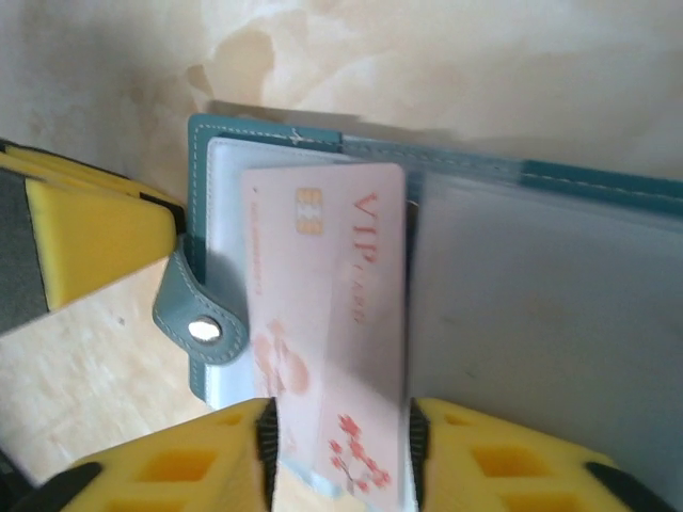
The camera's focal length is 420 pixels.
Q1. I'd like the distance from the camera to the point at x=186, y=284. In millimeters, please.
A1. About 130 millimeters.

Q2. Depth reading at the pink card seen at x=326, y=320 in millimeters?
A2. About 108 millimeters.

Q3. So how far away from us is the point at x=562, y=473 in this picture in millimeters?
A3. About 61 millimeters.

Q4. Which is farther away in this picture, the point at x=203, y=245 or the point at x=337, y=226?
A4. The point at x=203, y=245.

Q5. Is the point at x=588, y=250 farther from the camera than the point at x=53, y=433?
A5. No.

Q6. depth of the point at x=441, y=303
In millimeters, please.
A6. About 90 millimeters.

Q7. what's the real distance the point at x=588, y=250 to the pink card seen at x=326, y=320
In millimeters, please.
A7. About 61 millimeters.

